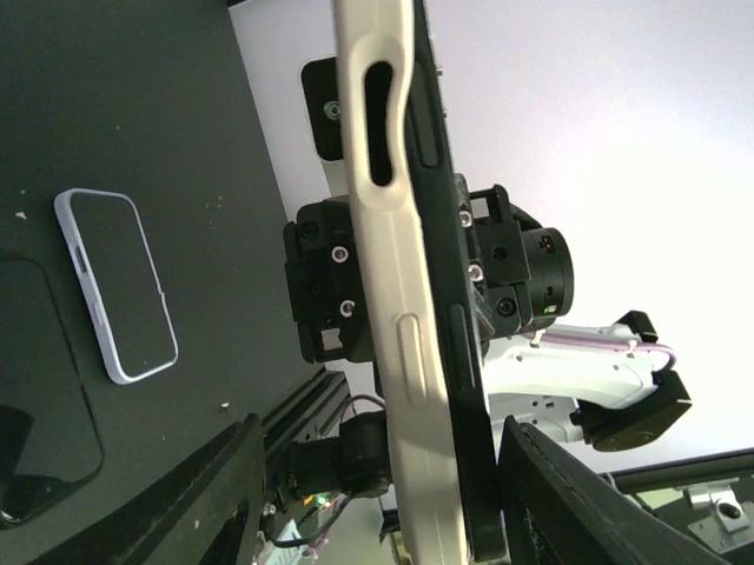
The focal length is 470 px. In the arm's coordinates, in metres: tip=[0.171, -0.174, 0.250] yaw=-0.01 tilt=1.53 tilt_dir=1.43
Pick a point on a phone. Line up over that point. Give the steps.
Phone: at (100, 223)
Where the gripper would land: (380, 446)
Gap right in the picture ≈ -0.003 m
Gap up in the picture ≈ 0.259 m
Picture right, in the arm's axes = (cos(yaw), sin(yaw)) = (cos(-0.01), sin(-0.01)) = (1.000, -0.010)
Picture up, in the arm's axes = (-sin(yaw), cos(yaw)) = (0.010, 1.000)
Move = gap right * picture right + gap up * picture up = -0.003 * (1.000, -0.010) + 0.259 * (0.010, 1.000) = (0.000, 0.259) m
Target = tip + move = (0.171, -0.174) + (0.000, 0.259) = (0.171, 0.085) m
Distance to move = sqrt(0.000^2 + 0.259^2) = 0.259 m
Lined up to begin with (within 0.02 m)? 0.259 >= 0.02, so no
